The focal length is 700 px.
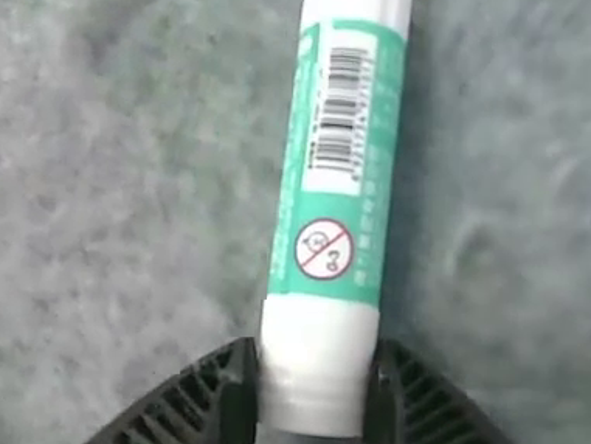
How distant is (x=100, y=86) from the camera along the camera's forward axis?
0.174 meters

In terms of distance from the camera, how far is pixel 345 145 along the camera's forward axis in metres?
0.136

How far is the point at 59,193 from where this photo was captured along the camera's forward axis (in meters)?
0.172

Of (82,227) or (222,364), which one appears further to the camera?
(82,227)

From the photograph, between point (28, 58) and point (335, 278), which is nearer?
point (335, 278)

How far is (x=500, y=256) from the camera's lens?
0.139m

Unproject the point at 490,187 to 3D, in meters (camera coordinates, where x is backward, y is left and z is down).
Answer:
(-0.142, -0.040, -0.007)

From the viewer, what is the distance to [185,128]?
165 millimetres

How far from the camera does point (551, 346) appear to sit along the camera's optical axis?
0.133m

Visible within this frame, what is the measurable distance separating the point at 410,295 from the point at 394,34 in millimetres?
53

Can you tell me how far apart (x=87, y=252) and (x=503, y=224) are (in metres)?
0.095

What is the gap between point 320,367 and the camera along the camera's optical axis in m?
0.122

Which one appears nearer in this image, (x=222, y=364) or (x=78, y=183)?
(x=222, y=364)

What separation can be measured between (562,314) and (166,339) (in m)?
0.085

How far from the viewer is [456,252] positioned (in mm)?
142

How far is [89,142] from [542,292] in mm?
110

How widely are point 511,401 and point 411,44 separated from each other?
78mm

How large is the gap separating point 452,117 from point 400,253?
3.1 cm

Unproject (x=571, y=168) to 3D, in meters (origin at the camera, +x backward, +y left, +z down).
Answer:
(-0.137, -0.055, -0.011)

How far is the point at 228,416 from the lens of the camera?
11.6 cm

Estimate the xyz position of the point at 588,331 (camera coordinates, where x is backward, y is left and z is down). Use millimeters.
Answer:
(-131, -56, 21)
